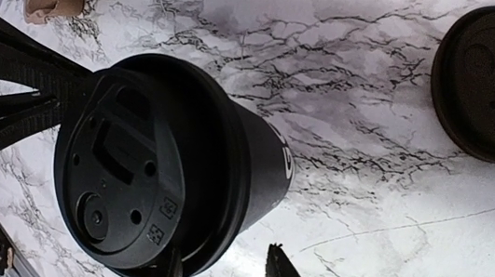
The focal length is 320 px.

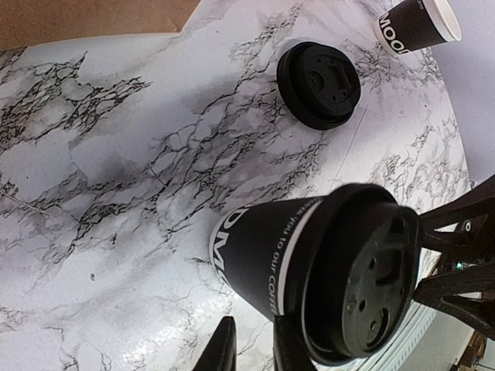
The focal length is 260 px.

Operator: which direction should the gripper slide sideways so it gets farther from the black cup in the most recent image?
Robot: left
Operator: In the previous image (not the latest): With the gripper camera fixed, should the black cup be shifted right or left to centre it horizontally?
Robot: right
